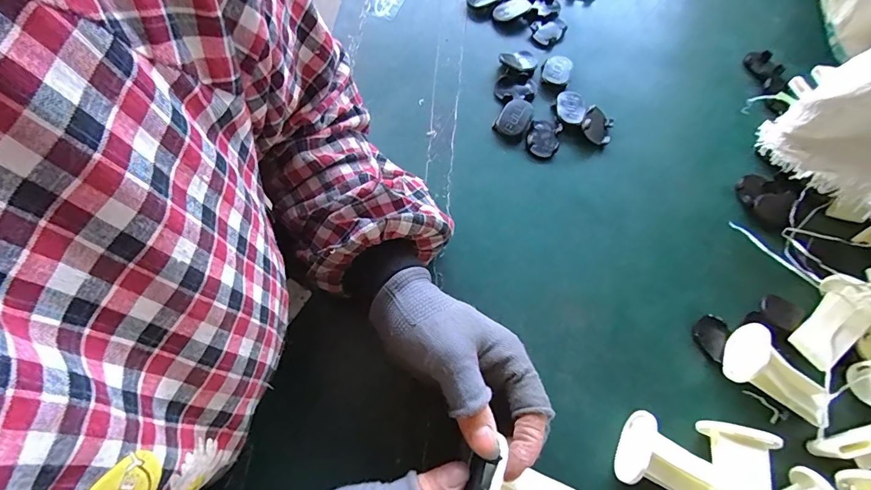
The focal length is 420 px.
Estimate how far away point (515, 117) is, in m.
0.402
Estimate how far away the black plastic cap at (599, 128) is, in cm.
40.6
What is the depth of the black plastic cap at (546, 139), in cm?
40.4
